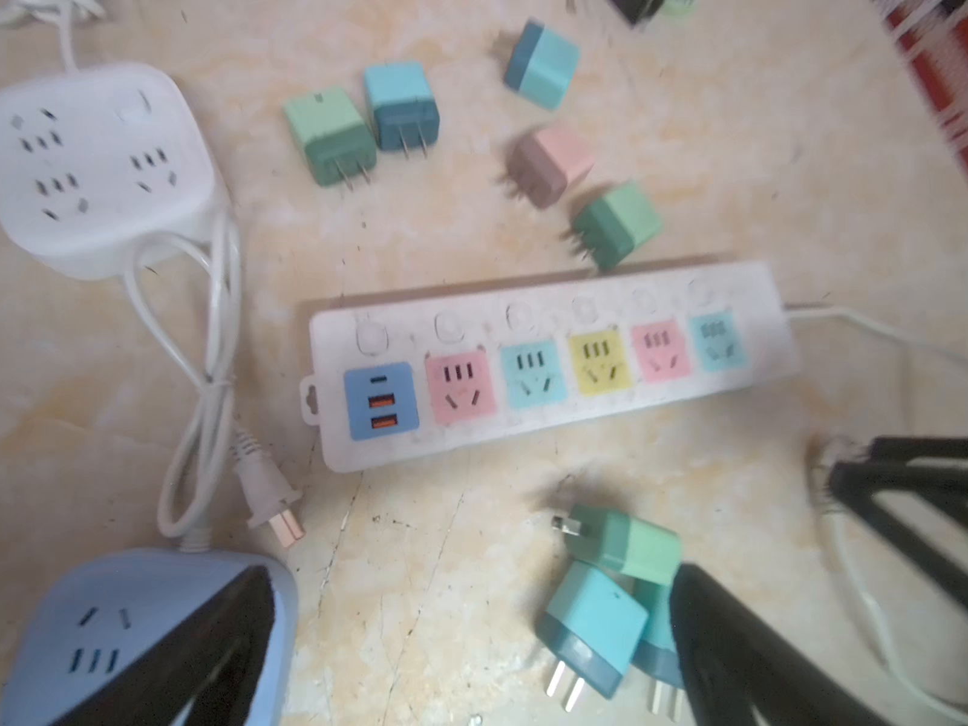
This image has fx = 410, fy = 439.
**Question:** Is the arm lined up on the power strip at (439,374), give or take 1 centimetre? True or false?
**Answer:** False

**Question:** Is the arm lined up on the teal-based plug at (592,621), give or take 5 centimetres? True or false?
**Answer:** False

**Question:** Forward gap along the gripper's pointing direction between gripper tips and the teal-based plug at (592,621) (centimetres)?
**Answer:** Estimated 6.6 centimetres.

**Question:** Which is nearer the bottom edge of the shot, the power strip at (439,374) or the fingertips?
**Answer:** The fingertips are closer to the bottom edge than the power strip at (439,374).

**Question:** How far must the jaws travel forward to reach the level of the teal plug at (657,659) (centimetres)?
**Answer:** I'd say 6.0 centimetres.

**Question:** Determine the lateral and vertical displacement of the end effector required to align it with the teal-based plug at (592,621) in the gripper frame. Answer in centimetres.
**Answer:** The gripper should go 6.3 centimetres to the right and 11.5 centimetres down.

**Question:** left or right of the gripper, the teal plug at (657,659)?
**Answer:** The teal plug at (657,659)? right.

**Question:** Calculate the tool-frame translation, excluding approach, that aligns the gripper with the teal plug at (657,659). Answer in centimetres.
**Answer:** Aligning the claw with the teal plug at (657,659) in the gripper's frame takes 9.7 centimetres to the right and 13.5 centimetres down.

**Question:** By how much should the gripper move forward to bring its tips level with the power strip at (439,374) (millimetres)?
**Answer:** Estimated 131 millimetres.

